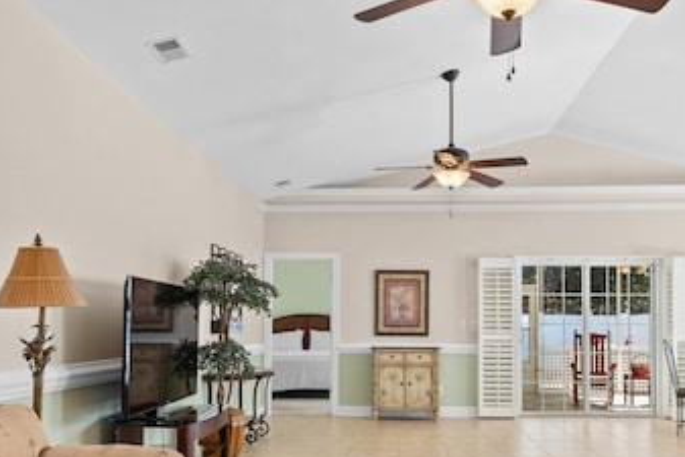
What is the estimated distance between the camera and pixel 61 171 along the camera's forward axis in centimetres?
349

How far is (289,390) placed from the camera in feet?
30.6

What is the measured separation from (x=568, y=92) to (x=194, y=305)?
169 inches

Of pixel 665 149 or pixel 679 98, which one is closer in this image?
pixel 679 98

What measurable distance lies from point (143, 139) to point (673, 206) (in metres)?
6.34

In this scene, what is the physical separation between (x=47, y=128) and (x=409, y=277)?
5.24m

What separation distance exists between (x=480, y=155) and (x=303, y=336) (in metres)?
4.05

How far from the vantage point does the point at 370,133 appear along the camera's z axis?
6356 mm

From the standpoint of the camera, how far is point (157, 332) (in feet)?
13.0

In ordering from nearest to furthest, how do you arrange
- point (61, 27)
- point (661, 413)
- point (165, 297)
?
point (61, 27)
point (165, 297)
point (661, 413)

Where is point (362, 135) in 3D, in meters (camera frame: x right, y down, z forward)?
(0.22, -0.89, 6.36)

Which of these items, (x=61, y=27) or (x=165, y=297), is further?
(x=165, y=297)

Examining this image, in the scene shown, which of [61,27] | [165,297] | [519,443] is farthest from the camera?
[519,443]

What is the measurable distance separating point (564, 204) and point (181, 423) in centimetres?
581

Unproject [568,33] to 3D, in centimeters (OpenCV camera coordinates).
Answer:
(172, -146, 489)

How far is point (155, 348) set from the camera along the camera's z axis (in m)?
3.93

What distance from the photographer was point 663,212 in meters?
7.73

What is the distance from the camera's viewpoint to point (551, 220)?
25.8 feet

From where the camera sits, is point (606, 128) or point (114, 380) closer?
point (114, 380)

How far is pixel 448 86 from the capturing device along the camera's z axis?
18.2ft

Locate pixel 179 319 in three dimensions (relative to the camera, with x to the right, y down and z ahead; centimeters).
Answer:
(-112, 65, 444)

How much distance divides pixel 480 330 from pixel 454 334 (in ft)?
1.20

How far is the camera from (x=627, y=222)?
7769 mm
